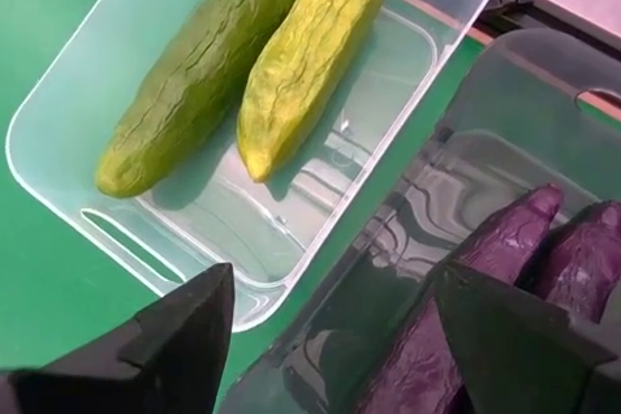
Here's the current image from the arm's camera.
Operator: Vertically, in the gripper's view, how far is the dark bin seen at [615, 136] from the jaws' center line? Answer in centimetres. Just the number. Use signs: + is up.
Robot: 2.4
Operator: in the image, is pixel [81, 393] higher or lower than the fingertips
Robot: lower
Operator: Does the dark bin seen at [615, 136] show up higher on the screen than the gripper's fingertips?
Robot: yes
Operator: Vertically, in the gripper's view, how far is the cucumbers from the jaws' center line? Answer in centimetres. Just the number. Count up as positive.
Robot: 4.1
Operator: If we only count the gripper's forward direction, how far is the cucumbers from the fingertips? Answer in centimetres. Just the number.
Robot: 12.6
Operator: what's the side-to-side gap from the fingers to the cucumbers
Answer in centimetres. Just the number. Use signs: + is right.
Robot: -5.2
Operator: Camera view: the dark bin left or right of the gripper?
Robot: right
